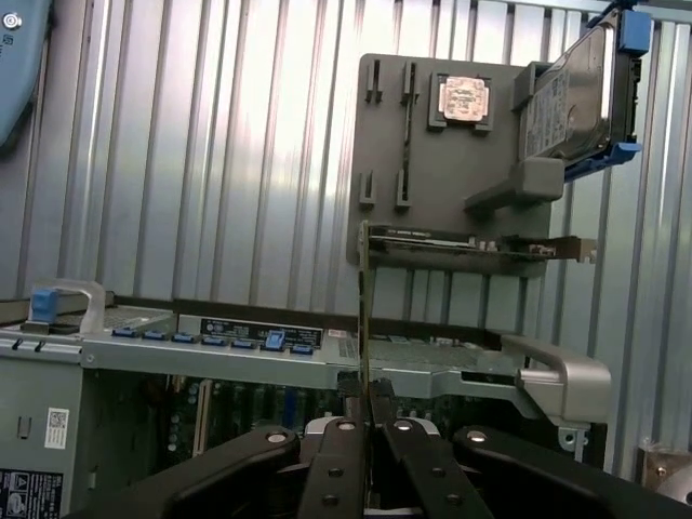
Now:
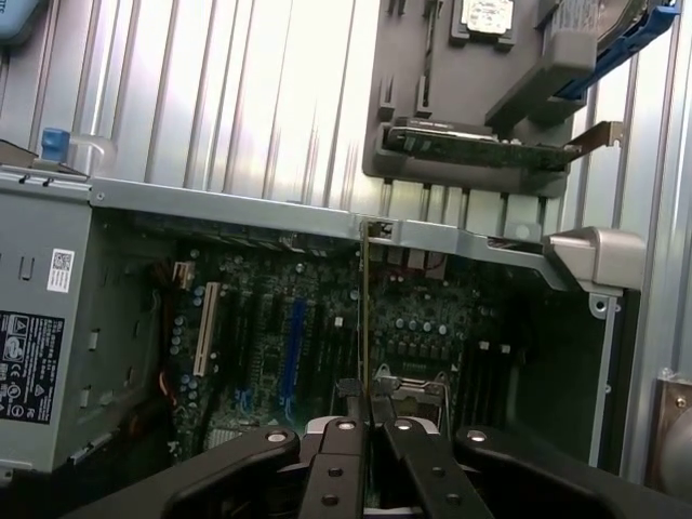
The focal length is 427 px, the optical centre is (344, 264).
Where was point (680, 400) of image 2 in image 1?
[661, 469]
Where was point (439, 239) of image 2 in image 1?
[413, 385]
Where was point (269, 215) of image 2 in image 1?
[251, 370]
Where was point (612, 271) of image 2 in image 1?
[580, 408]
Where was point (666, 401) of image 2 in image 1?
[647, 470]
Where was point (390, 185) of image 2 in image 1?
[375, 270]
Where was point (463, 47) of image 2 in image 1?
[441, 132]
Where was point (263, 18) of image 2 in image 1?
[242, 111]
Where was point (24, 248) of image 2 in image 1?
[21, 409]
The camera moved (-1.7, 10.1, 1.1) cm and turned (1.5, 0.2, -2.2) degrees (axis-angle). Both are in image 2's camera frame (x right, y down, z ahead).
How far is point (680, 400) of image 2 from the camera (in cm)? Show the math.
In image 1: (661, 469)
Lens distortion: small
Without the rotation = (661, 469) rotated by (-1.5, -0.2, 2.2) degrees = (655, 495)
Parallax in y = 495 - 400 = 95 px
Pixels from centre = 495 - 264 = 231 px
Depth = (focal length * move down - pixels from centre * move ahead) / parallax = (427 * 10.1 - 231 * 1.1) / 95 = (4312.7 - 254.1) / 95 = 4058.6 / 95 = 42.7 cm
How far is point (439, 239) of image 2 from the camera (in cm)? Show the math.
In image 1: (413, 385)
Lens distortion: small
Without the rotation = (413, 385) rotated by (-1.5, -0.2, 2.2) degrees = (407, 400)
Parallax in y = 400 - 239 = 161 px
Pixels from centre = 400 - 264 = 136 px
Depth = (focal length * move down - pixels from centre * move ahead) / parallax = (427 * 10.1 - 136 * 1.1) / 161 = (4312.7 - 149.6) / 161 = 4163.1 / 161 = 25.9 cm
